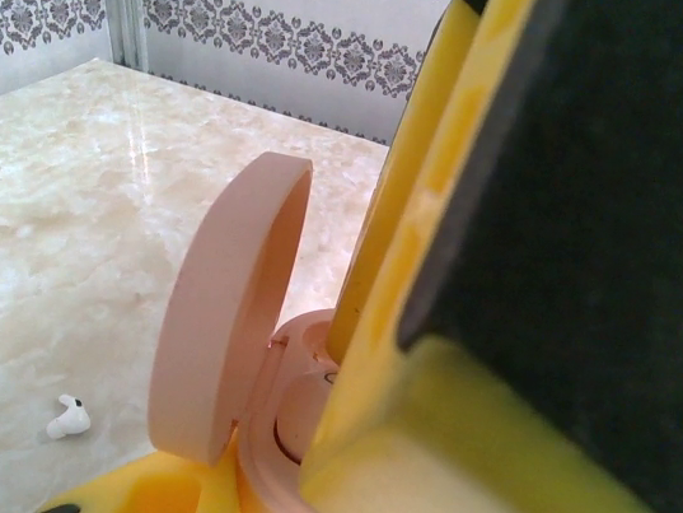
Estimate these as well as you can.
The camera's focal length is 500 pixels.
How far does the surface at (199, 260) lie from the point of view of this shot?

6.1 cm.

Tell me if the surface at (69, 270) is beyond 20 cm from the camera. Answer yes or no.

Yes.

Assess if the surface at (327, 99) is at a larger distance from the camera than the surface at (92, 158). Answer yes or no.

Yes.

Work out how far the surface at (139, 40) is from the camera's viewpoint.

77.9 cm.

I want to know how far the surface at (92, 158) is from the surface at (139, 40).

33.8 cm.

